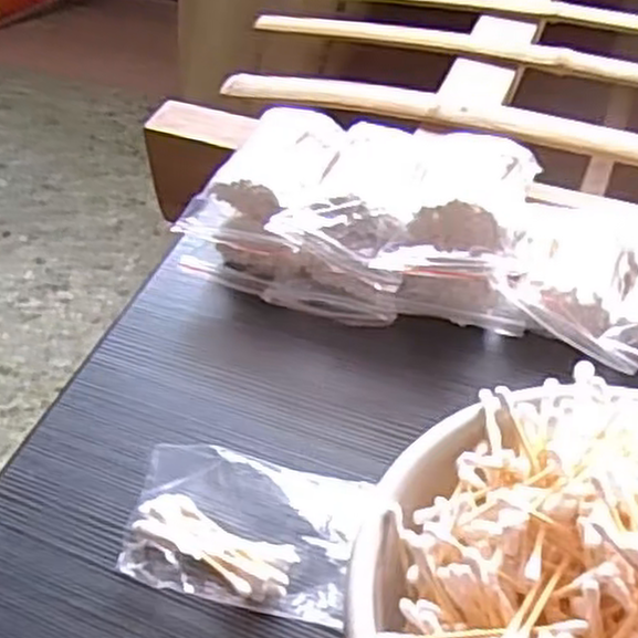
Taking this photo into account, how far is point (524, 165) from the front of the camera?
472 millimetres

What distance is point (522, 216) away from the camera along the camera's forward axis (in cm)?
47.1

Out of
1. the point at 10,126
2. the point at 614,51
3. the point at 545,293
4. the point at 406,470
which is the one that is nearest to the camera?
the point at 406,470

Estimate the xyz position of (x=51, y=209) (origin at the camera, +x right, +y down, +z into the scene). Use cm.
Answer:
(-43.1, -17.7, 133.2)

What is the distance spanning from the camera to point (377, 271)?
1.452 feet

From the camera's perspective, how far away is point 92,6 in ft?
5.705

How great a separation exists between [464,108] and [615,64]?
13.7cm

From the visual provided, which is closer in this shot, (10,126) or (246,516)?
(246,516)

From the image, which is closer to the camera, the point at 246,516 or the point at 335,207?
the point at 246,516

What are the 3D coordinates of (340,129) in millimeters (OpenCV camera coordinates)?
(12, -113, 505)

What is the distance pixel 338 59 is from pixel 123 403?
878 millimetres

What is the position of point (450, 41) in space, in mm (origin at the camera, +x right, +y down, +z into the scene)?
(116, -246, 753)

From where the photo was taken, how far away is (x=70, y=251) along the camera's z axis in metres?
1.266

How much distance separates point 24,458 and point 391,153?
0.265 meters

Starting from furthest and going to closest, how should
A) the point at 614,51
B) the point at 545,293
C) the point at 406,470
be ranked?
the point at 614,51 > the point at 545,293 > the point at 406,470

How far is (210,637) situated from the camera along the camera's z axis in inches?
14.37

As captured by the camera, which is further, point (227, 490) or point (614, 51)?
point (614, 51)

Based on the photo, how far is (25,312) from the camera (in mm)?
1187

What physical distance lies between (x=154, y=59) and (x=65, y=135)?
11.20 inches

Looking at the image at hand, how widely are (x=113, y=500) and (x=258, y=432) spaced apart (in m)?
0.080

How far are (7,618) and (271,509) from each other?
0.128 m

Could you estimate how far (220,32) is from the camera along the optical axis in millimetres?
1208

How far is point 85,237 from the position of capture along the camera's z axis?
128.6 cm
